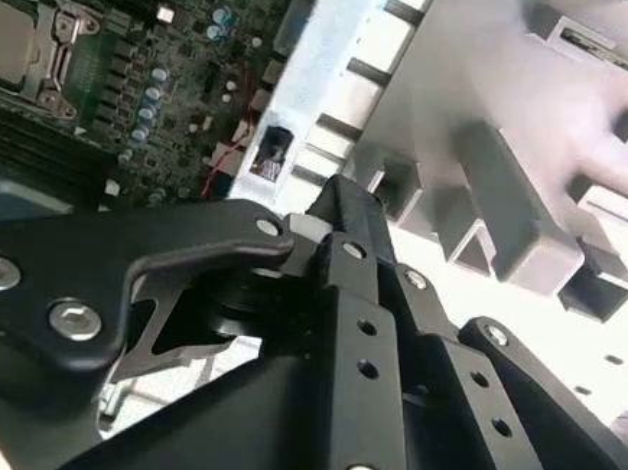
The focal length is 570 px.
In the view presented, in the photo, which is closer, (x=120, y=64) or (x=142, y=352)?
(x=142, y=352)

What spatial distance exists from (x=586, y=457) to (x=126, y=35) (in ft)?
1.019

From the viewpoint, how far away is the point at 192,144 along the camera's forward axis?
1.165 feet

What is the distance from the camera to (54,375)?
0.067 meters

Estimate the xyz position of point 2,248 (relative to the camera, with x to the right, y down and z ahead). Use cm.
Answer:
(-4.3, 0.2, 7.8)

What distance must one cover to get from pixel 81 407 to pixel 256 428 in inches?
0.88

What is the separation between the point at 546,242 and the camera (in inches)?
9.40

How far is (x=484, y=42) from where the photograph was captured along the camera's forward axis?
330mm

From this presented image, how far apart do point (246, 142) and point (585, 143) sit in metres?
0.212

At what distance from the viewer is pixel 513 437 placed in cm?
8.4

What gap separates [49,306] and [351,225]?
0.272 ft

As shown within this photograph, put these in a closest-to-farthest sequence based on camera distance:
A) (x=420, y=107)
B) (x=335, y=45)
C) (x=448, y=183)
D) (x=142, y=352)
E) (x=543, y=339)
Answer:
(x=142, y=352)
(x=335, y=45)
(x=420, y=107)
(x=448, y=183)
(x=543, y=339)

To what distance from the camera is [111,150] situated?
1.176ft

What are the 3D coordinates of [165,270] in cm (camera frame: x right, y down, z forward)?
(-2.4, 0.6, 9.4)

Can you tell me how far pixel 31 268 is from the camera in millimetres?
77

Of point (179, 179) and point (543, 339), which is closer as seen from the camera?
point (179, 179)

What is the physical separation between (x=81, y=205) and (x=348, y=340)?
33.4cm

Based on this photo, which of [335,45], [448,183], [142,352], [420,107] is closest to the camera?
[142,352]

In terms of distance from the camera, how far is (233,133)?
0.331 metres

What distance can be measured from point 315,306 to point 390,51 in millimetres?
270

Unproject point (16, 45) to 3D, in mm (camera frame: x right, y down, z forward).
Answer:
(-168, -108, 320)

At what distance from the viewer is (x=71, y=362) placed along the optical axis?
0.221 ft

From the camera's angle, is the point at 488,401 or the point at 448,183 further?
the point at 448,183
